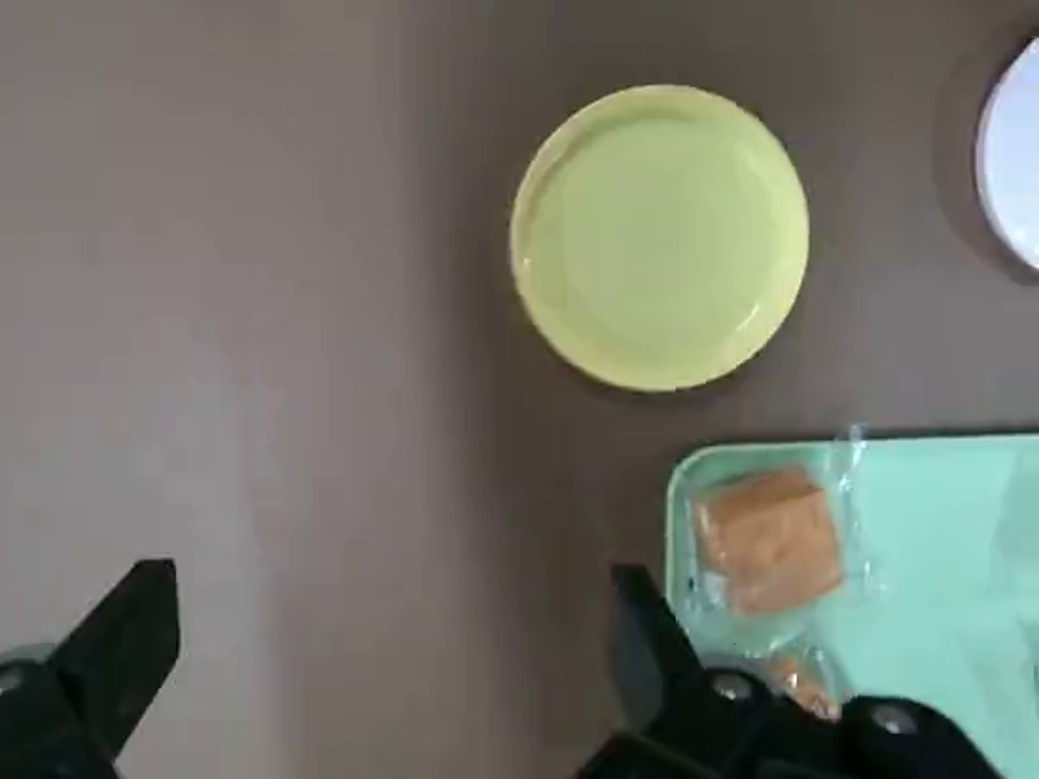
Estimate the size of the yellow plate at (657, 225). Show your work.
Real span ≈ 18.6 cm
Edge pixels: (658, 86), (658, 390)
Span in the image = 390 − 86 = 304 px
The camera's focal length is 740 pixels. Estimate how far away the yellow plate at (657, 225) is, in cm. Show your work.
Depth = focal length × real span / span in the image = 740 × 18.6 / 304 = 45.3 cm
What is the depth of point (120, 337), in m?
0.455
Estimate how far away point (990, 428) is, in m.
0.484
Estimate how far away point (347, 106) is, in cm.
45.1
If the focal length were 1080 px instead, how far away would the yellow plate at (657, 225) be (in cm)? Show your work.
Depth = focal length × real span / span in the image = 1080 × 18.6 / 304 = 66.1 cm
